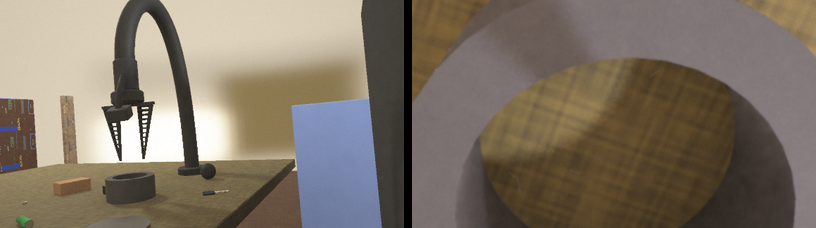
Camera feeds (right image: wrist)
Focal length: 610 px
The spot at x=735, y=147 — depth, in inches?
7 in.
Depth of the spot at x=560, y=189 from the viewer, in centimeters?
19 cm.
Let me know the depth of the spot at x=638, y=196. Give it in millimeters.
192 mm.
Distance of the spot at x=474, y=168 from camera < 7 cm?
No.
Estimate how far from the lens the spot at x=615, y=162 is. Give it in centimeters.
19 cm.
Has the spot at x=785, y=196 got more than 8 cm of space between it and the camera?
Yes.
